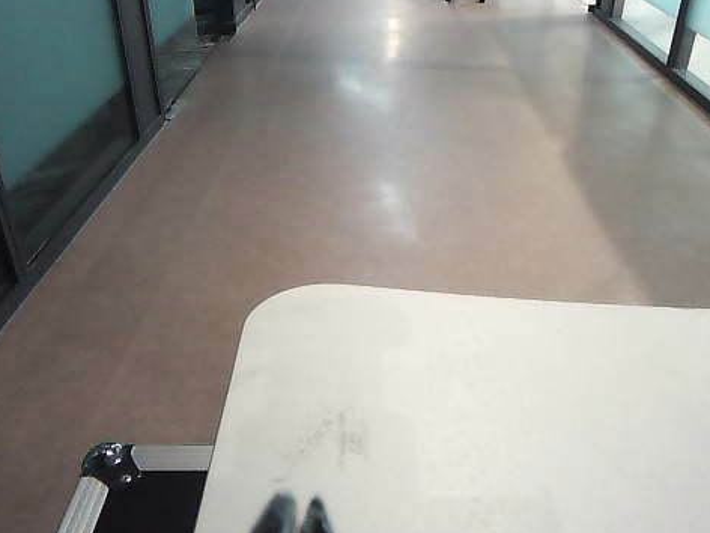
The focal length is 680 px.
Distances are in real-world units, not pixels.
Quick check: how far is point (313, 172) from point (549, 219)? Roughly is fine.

34 in

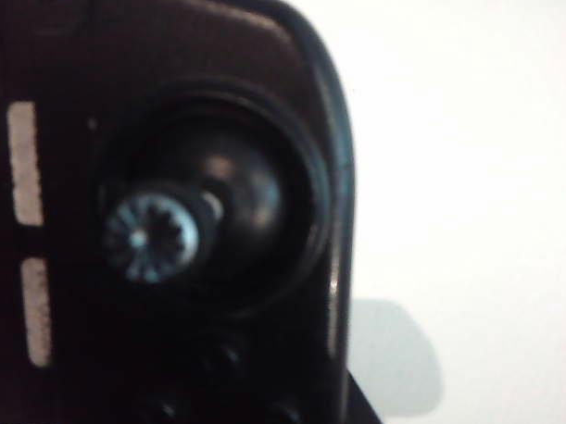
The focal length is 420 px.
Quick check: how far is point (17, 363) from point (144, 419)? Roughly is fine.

1 in

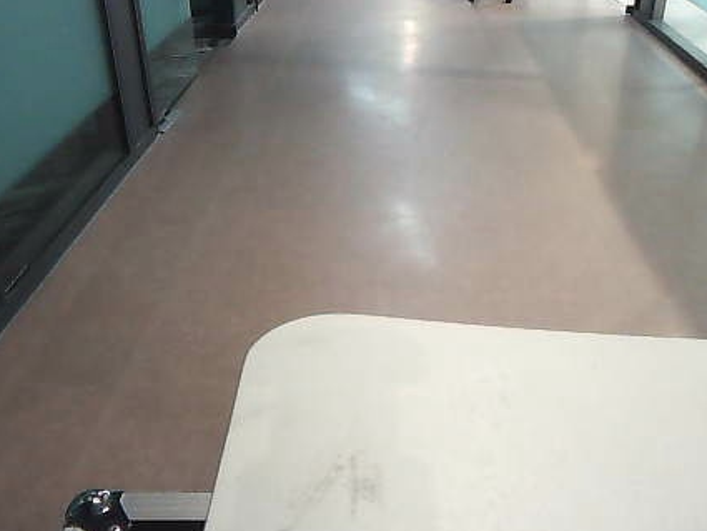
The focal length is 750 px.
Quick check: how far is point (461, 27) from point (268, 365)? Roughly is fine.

173 in

